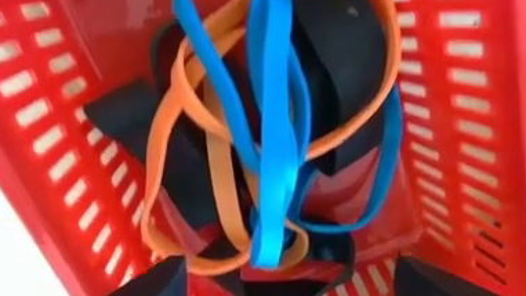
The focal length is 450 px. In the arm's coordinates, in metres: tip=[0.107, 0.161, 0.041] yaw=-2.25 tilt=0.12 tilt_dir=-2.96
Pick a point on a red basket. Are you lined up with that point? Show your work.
Red basket: at (22, 105)
Spot straight below the gripper: (292, 256)
Offset right in the picture ≈ -0.061 m
Offset up in the picture ≈ 0.039 m
Picture right, in the arm's axes = (cos(yaw), sin(yaw)) = (cos(-2.25), sin(-2.25)) = (-0.628, -0.778)
Picture up, in the arm's axes = (-sin(yaw), cos(yaw)) = (0.778, -0.628)
Move = offset right · picture right + offset up · picture up = -0.061 · (-0.628, -0.778) + 0.039 · (0.778, -0.628) = (0.069, 0.023) m
New position = tip + move = (0.107, 0.161) + (0.069, 0.023) = (0.176, 0.184) m
Length of the move = √(0.069² + 0.023²) = 0.073 m
Lined up (within 0.02 m)? 0.073 ≥ 0.02, so no
